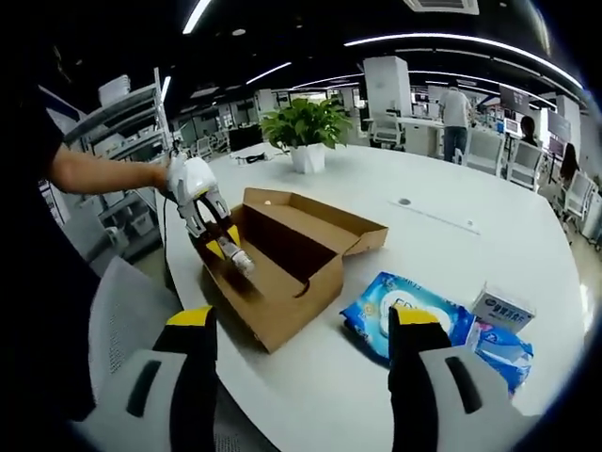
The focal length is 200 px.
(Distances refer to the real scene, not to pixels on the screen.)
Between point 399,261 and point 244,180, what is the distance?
0.793 metres

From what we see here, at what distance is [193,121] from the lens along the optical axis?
5331 millimetres

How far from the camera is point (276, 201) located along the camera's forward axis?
0.536 metres

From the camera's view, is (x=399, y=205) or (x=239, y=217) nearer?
(x=239, y=217)

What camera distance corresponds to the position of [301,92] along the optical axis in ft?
19.050

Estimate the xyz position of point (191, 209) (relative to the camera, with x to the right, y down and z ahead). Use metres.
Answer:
(-0.196, -0.023, 0.314)

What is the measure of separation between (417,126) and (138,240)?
420.5 cm

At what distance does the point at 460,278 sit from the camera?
0.897 ft

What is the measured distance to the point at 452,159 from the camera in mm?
1845

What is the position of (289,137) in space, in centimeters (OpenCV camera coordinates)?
(-5.0, -34.0, 74.6)

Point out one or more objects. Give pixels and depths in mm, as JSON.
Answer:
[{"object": "white counter", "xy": [442, 245], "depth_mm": 355}]

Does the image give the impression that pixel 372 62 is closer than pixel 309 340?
No

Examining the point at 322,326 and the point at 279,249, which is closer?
the point at 322,326

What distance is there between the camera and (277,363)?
226 mm

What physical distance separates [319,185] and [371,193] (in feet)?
0.643

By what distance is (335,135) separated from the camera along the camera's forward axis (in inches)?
29.87

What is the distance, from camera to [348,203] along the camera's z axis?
56.6 cm

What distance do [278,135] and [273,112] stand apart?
10.2 cm
